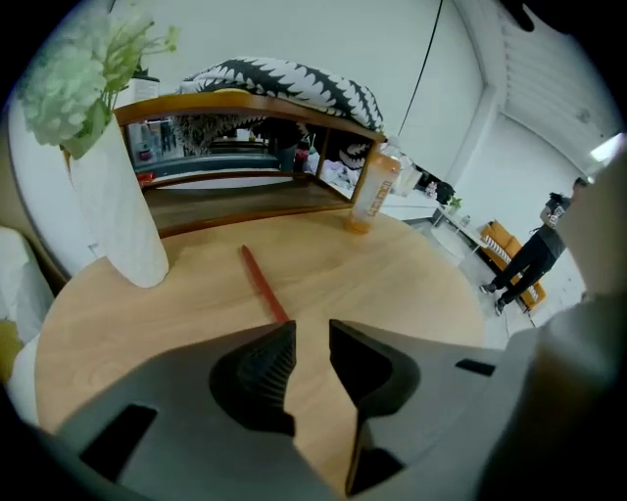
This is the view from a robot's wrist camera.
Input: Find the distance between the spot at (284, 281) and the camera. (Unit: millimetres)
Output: 209 millimetres
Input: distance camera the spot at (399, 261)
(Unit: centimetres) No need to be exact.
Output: 31 centimetres
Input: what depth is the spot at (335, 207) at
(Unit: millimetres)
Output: 417 millimetres
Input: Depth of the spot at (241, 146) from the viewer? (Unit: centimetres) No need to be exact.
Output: 95 centimetres
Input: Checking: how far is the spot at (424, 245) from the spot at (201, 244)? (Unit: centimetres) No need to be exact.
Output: 58 centimetres
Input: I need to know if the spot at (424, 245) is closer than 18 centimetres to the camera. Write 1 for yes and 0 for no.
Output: 0
